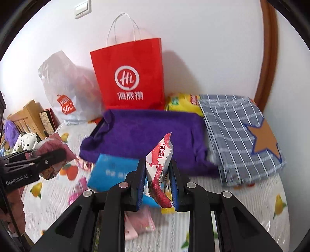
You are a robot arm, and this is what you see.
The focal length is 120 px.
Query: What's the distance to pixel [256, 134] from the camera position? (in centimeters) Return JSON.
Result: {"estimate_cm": 29.4}
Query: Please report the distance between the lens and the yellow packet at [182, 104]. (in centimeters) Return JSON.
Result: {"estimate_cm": 41.1}
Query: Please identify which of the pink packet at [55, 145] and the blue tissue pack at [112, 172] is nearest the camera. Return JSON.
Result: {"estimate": "pink packet"}
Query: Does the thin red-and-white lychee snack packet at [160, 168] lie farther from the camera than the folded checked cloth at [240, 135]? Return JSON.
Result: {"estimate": false}
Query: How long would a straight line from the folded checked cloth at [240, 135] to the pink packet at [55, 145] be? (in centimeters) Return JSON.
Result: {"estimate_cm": 44.2}
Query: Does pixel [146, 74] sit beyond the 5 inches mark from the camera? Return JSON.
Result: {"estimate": true}
